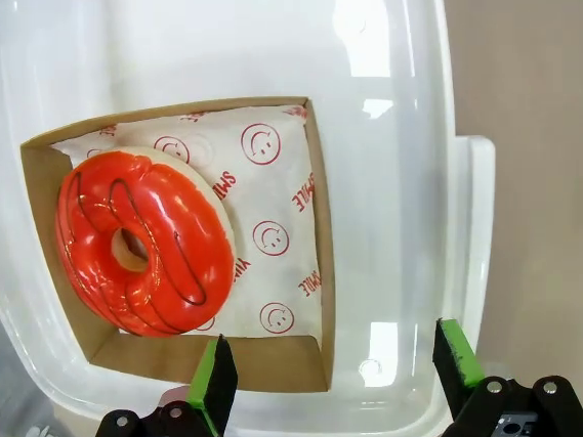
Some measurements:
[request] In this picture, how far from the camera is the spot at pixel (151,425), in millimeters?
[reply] It's 91 mm away.
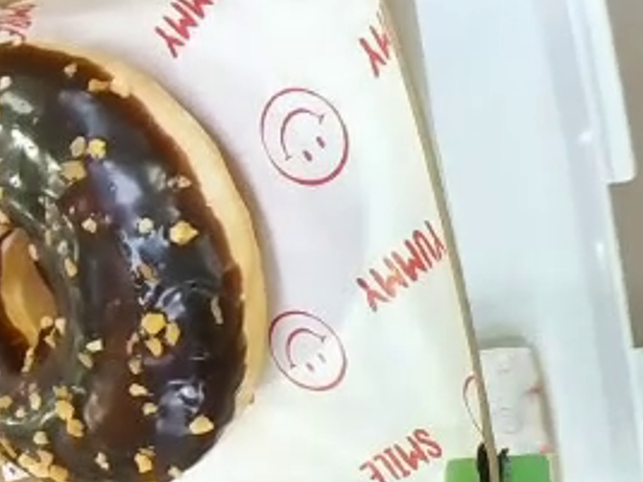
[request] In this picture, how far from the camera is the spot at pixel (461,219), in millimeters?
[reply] It's 459 mm away.
